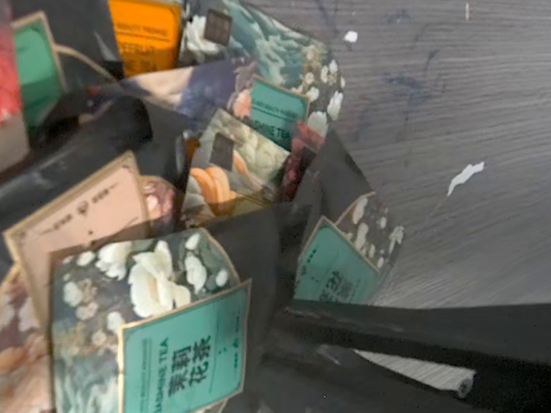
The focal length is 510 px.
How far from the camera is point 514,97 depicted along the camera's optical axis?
32.0cm

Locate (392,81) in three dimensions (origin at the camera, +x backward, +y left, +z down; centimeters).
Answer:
(-23.6, -4.3, -4.6)

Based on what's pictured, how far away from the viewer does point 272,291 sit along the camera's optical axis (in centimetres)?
16.0

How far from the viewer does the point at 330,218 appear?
0.621ft

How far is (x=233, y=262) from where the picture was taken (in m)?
0.14

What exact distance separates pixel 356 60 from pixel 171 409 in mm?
143

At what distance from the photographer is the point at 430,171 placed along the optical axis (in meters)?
0.27

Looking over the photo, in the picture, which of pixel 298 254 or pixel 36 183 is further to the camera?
pixel 298 254

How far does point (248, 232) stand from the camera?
149 mm

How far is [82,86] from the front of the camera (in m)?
0.11

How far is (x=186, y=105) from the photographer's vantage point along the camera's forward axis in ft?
0.45

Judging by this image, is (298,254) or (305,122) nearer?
(298,254)

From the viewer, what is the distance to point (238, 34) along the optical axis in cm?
16.1

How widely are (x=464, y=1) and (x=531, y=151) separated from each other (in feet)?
0.37

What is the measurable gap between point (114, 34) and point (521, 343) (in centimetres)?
11.1

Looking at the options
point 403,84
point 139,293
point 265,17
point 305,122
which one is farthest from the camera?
point 403,84

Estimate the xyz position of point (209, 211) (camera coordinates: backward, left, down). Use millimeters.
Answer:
(-142, 18, 1)

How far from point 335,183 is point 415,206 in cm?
7.9

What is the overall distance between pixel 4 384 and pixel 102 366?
2.3 centimetres

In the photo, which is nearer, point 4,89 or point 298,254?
point 4,89

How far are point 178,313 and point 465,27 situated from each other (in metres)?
0.20

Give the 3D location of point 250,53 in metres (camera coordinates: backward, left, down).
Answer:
(-0.166, 0.009, -0.043)

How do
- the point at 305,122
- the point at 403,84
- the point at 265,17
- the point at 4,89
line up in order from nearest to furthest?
the point at 4,89, the point at 265,17, the point at 305,122, the point at 403,84
